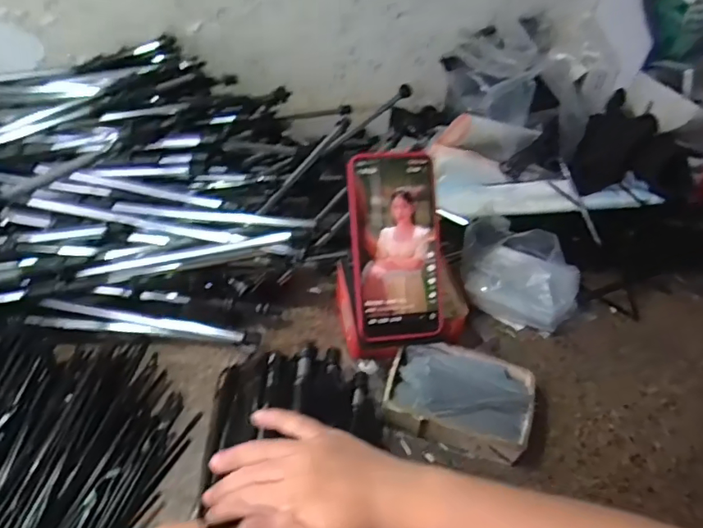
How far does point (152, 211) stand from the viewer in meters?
0.543

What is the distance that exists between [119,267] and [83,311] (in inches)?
2.91

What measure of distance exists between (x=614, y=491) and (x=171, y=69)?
62.7 centimetres

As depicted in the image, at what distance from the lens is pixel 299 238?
1.584 ft

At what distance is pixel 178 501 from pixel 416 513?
212mm

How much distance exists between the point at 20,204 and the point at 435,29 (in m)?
0.579

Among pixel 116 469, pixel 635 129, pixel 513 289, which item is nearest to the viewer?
pixel 116 469

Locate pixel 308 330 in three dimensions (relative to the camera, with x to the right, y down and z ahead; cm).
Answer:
(-4.5, 7.0, 54.9)

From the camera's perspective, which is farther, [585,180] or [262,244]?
[585,180]

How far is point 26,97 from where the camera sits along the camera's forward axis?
60.7 cm

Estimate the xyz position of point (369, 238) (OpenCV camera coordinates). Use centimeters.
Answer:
(1.6, -2.2, 45.8)

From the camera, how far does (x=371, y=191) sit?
18.09 inches

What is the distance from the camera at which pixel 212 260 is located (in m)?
0.505

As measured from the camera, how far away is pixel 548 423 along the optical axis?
0.478 m

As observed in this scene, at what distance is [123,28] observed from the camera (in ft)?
2.211

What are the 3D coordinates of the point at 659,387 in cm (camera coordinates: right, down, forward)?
(30.7, 12.4, 50.9)

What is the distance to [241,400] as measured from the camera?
0.410 m

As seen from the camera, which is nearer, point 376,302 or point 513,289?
point 376,302

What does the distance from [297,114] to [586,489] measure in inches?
23.67

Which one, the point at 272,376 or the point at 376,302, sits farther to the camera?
the point at 376,302

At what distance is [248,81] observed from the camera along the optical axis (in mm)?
733

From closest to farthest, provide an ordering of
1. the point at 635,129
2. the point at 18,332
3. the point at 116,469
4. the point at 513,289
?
the point at 116,469, the point at 18,332, the point at 513,289, the point at 635,129

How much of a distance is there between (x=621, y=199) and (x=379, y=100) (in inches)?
14.83
